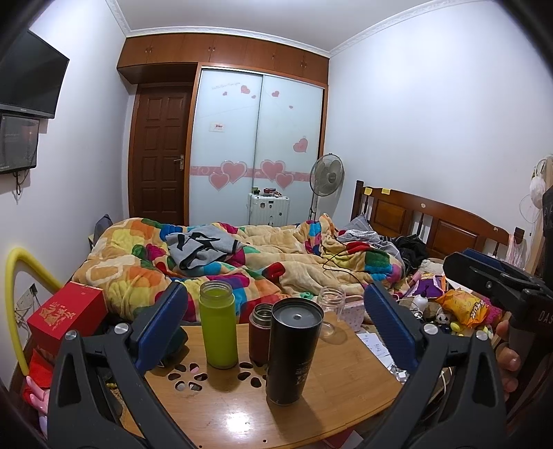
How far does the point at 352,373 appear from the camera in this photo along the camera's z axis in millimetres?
337

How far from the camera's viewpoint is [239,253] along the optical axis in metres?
0.96

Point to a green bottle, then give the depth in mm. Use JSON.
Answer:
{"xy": [218, 328], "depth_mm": 312}

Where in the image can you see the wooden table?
[242, 414]

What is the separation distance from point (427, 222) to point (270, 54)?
2350 millimetres

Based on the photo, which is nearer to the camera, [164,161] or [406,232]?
[406,232]

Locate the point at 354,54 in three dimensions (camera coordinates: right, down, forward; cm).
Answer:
(85.2, -185.7, 165.6)

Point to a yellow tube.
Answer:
(10, 283)

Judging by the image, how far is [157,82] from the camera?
204.6cm

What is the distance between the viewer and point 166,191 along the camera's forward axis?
2.56 m

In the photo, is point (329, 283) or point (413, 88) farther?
point (413, 88)

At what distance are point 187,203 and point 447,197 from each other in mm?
2342

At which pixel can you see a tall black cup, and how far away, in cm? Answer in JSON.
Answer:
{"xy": [292, 349], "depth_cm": 21.9}

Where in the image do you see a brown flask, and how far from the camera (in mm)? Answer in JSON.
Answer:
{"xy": [260, 333], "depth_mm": 342}

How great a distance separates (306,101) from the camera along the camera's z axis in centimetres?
221.7

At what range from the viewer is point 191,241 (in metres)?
0.91

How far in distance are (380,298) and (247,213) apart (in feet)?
7.68

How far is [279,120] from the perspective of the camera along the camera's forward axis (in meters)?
2.21

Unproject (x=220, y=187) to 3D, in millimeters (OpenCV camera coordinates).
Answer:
(-611, -394, 2247)

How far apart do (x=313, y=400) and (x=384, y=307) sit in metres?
0.33

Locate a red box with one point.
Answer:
(66, 316)

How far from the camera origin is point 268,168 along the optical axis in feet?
7.66

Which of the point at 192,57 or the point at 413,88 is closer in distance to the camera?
the point at 413,88
